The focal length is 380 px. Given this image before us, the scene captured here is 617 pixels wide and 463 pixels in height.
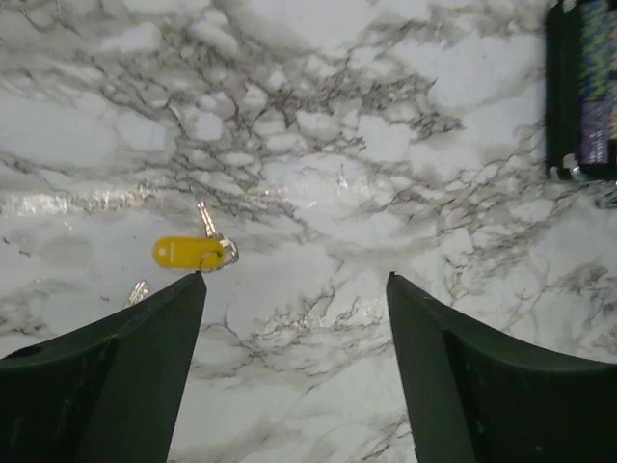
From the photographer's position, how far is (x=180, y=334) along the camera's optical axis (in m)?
0.123

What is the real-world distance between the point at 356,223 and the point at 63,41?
0.246 metres

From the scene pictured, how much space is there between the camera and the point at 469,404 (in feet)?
0.242

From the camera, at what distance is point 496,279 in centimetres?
40.8

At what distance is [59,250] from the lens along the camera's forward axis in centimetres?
24.1

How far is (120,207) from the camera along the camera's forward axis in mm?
255

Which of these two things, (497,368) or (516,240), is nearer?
(497,368)

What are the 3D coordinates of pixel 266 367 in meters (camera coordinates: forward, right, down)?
(0.302, -0.036, 0.106)

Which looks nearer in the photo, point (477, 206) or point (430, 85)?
point (430, 85)

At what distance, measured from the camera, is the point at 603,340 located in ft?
1.629

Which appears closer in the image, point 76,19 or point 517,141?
point 76,19

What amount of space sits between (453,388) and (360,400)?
0.283 m

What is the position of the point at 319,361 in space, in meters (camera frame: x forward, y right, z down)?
(0.321, 0.007, 0.107)

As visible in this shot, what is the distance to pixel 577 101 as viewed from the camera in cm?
40.6

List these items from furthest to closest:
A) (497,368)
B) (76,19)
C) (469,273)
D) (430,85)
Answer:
(469,273)
(430,85)
(76,19)
(497,368)

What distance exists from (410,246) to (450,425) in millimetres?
283

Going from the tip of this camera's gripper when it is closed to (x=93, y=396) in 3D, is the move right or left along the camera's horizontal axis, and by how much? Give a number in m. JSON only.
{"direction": "left", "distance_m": 0.037}

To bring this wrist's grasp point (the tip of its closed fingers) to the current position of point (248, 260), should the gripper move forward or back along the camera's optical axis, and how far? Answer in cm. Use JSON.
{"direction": "forward", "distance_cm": 14.4}

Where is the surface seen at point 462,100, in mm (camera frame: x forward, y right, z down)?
(380, 153, -137)

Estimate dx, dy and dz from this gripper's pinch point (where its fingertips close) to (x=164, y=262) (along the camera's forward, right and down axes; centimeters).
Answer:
(11.7, -9.7, 0.0)

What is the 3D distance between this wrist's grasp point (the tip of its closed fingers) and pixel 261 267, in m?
0.152

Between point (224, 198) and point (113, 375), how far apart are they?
211 millimetres

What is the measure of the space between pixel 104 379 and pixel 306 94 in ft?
0.904

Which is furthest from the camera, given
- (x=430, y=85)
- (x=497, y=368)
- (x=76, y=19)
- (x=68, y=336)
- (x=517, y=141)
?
(x=517, y=141)

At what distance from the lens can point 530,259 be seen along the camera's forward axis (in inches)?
16.99

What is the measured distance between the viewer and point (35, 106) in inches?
9.18

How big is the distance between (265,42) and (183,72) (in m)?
0.070
